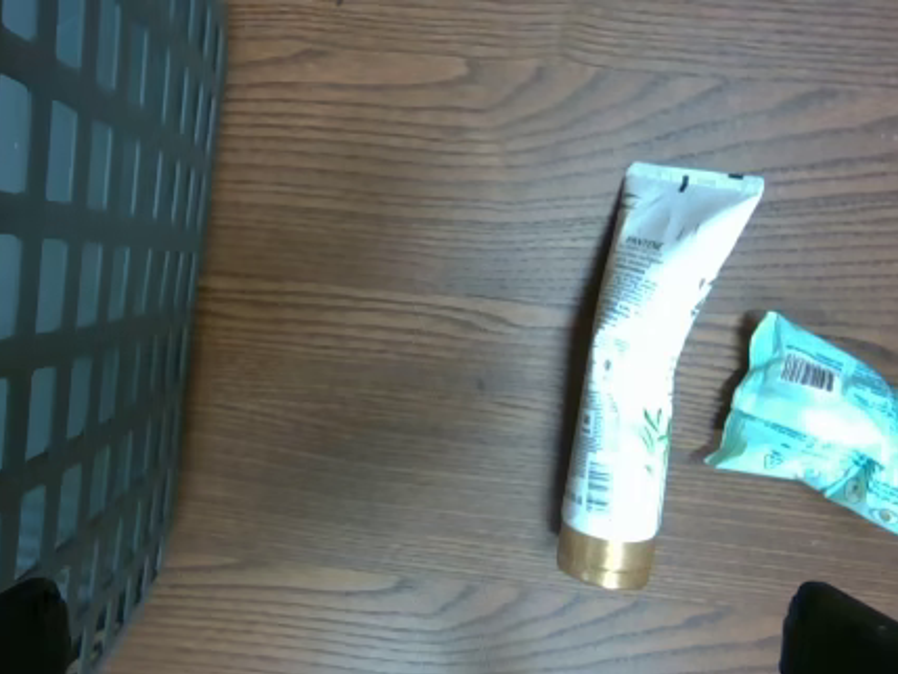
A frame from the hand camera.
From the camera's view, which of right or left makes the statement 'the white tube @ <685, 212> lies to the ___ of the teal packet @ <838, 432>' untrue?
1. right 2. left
1
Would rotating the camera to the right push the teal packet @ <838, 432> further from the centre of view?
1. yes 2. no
2
